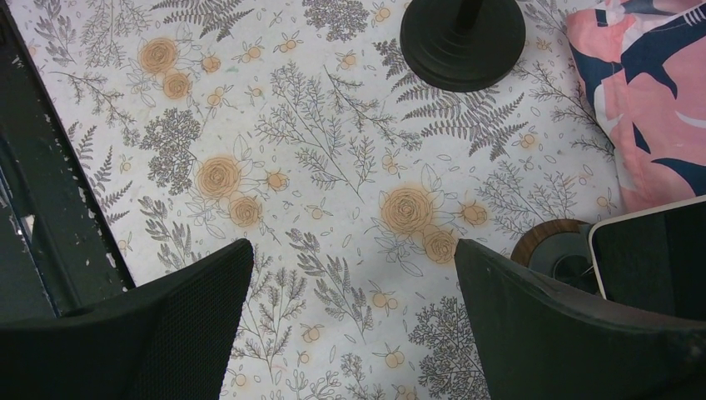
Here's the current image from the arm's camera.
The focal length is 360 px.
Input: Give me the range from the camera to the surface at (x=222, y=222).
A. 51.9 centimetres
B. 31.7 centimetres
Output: B
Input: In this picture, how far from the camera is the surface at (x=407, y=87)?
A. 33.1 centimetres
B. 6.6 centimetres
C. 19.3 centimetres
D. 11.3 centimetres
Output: A
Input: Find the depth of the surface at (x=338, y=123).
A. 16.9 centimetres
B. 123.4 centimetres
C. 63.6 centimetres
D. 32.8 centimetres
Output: D
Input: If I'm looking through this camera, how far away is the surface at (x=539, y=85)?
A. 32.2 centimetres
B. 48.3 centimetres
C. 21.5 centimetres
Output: A
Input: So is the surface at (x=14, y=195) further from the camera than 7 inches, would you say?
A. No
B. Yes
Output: B
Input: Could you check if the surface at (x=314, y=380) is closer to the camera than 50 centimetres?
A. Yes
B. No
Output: A
